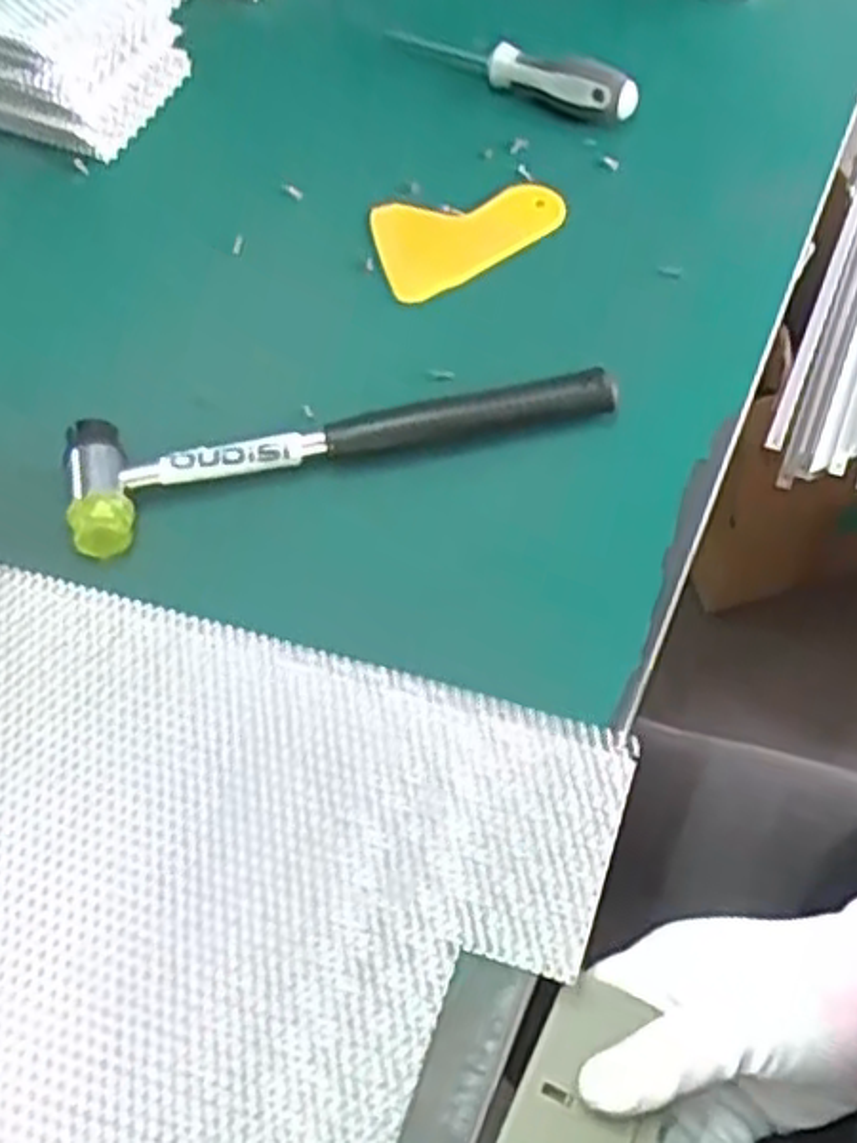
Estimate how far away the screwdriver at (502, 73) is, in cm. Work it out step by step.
Edge pixels: (389, 37), (640, 92)
Physical size across the line of sight ≈ 14.5 cm
Apparent size = √((640 − 389)² + (92 − 37)²) = 257 px
Focal length ≈ 1140 px
Depth = focal length × physical size / apparent size = 1140 × 14.5 / 257 = 64.3 cm
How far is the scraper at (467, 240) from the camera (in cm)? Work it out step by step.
Edge pixels: (371, 242), (567, 215)
Physical size across the line of sight ≈ 10.2 cm
Apparent size = √((567 − 371)² + (242 − 215)²) = 198 px
Depth = focal length × physical size / apparent size = 1140 × 10.2 / 198 = 58.7 cm
